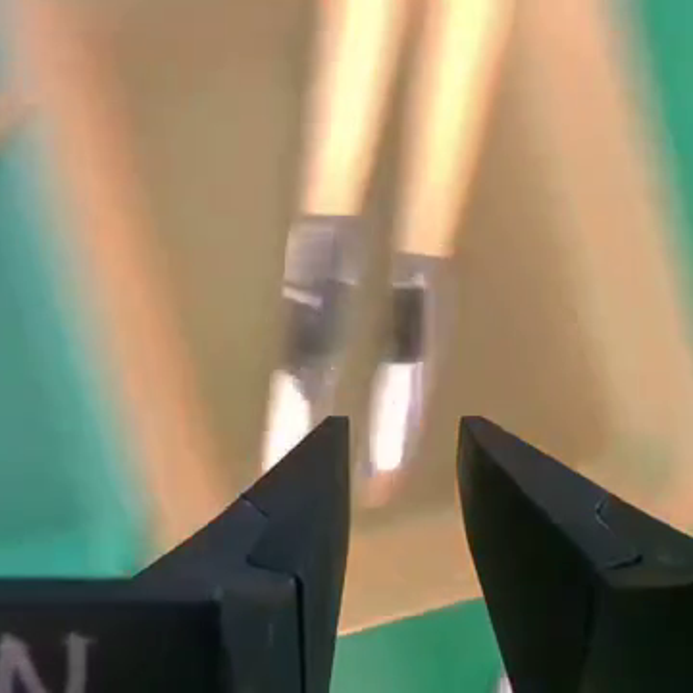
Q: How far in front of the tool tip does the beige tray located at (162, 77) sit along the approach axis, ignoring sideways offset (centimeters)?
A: Close to 17 cm.
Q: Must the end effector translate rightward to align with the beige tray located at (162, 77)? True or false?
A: false
